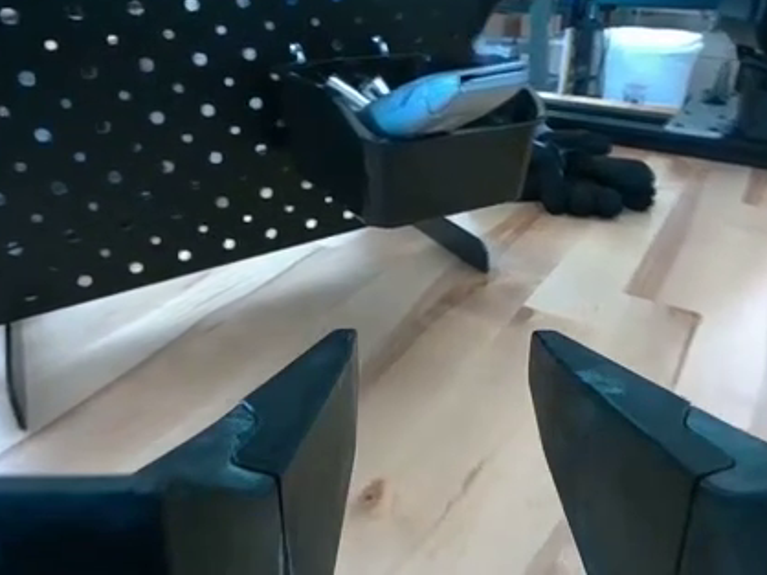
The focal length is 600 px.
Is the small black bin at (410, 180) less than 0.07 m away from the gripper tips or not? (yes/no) No
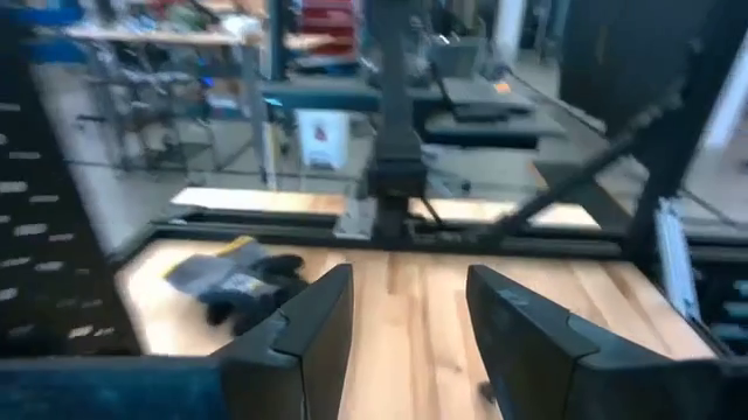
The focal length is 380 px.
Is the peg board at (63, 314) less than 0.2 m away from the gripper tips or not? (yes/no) No
